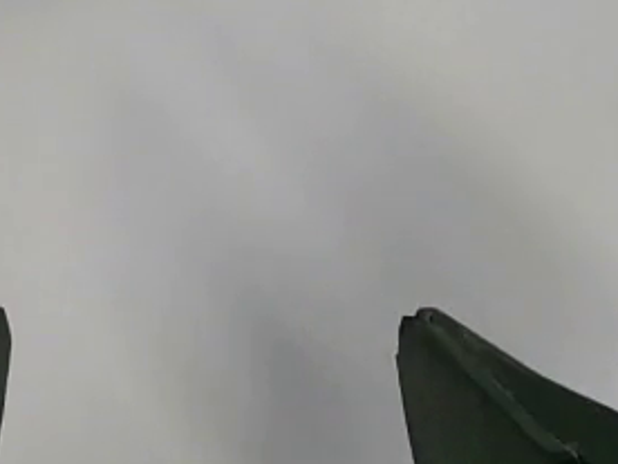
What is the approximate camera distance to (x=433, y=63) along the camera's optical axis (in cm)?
34.6

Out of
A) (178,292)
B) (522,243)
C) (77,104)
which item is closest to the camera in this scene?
(522,243)

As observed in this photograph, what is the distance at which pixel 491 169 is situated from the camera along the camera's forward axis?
0.33 metres

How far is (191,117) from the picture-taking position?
36.5 centimetres

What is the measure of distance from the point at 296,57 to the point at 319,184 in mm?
55

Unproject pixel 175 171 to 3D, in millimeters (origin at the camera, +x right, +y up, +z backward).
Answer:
(-55, 25, -362)

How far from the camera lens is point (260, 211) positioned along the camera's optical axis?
0.35m

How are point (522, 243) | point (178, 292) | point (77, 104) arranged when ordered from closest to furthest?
point (522, 243) < point (178, 292) < point (77, 104)

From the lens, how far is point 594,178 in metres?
0.32

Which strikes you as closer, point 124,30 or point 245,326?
point 245,326

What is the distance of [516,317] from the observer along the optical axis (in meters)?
0.32

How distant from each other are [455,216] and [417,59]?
64 mm

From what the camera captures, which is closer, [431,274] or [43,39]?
[431,274]

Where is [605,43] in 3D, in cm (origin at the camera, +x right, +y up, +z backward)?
(10.8, 6.9, -33.3)

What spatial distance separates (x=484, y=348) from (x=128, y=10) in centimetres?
30.0

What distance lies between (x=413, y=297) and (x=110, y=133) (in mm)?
146

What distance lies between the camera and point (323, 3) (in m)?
0.36

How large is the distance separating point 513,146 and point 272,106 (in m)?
0.10

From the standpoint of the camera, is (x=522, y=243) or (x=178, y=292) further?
(x=178, y=292)

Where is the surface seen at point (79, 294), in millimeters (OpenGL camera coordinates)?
(-95, -26, -360)

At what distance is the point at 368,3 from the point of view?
0.36 metres

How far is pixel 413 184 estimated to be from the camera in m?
0.34
